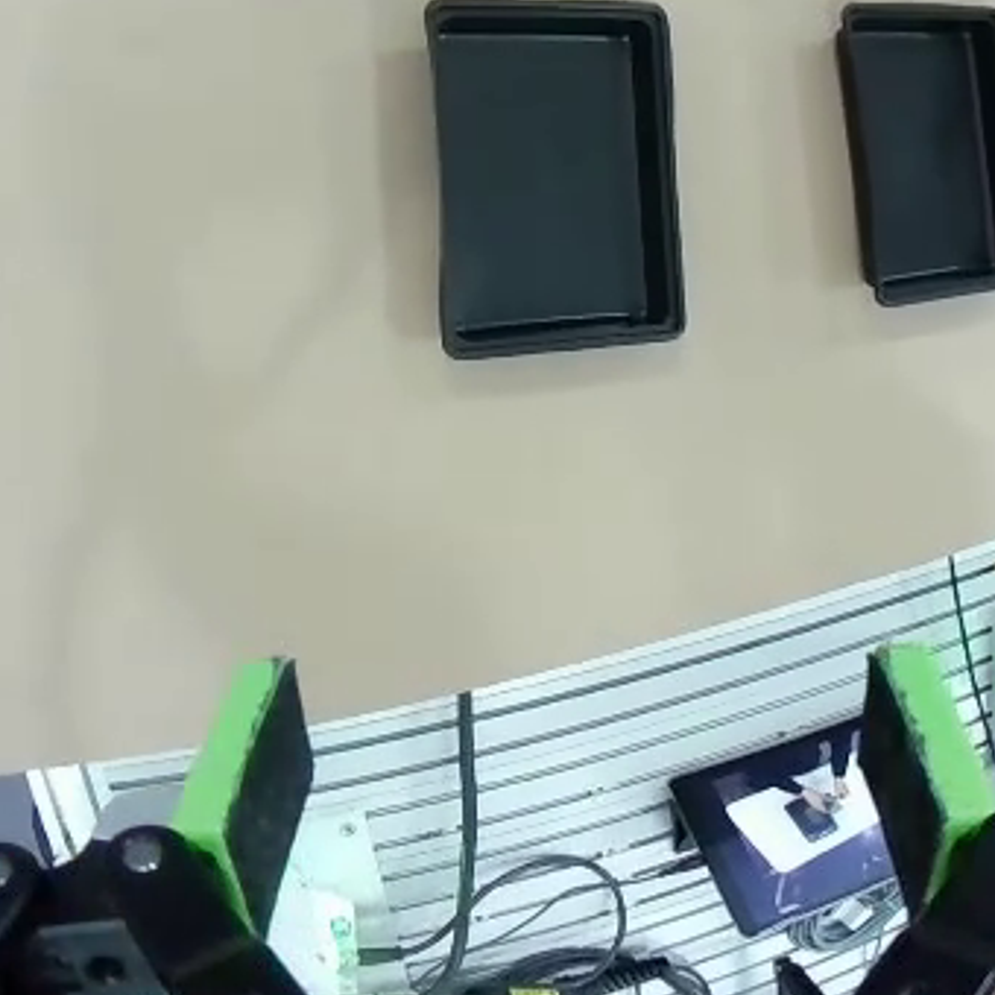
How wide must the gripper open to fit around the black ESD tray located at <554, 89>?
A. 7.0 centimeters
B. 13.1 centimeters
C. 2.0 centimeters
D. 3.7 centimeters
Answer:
B
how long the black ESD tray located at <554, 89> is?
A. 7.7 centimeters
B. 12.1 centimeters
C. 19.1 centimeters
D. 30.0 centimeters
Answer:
C
